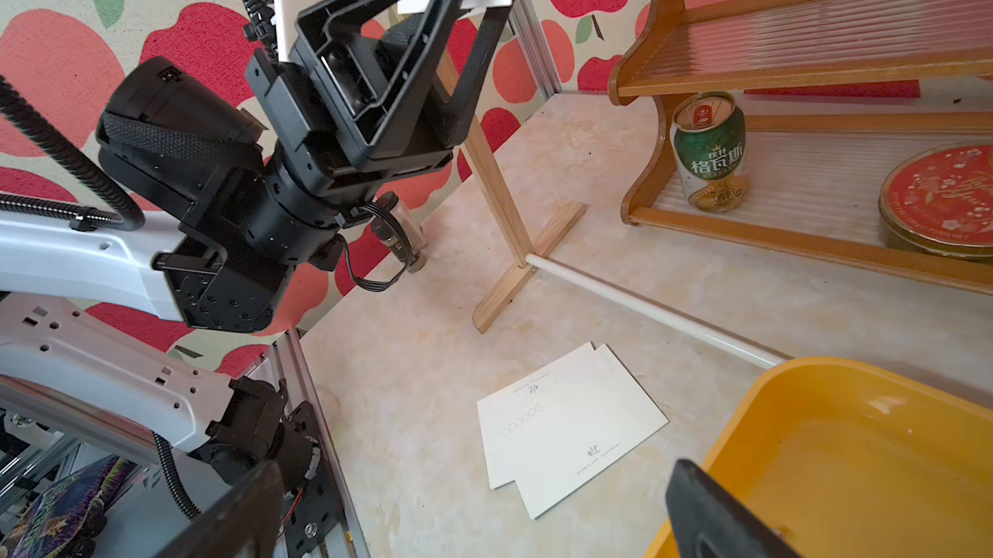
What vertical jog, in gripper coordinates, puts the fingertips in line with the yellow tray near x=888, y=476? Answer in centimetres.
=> 14.3 centimetres down
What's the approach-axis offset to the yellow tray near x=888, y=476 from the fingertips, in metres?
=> 0.110 metres
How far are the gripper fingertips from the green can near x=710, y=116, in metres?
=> 0.412 metres
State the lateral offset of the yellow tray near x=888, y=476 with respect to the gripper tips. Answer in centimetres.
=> 26.6 centimetres right
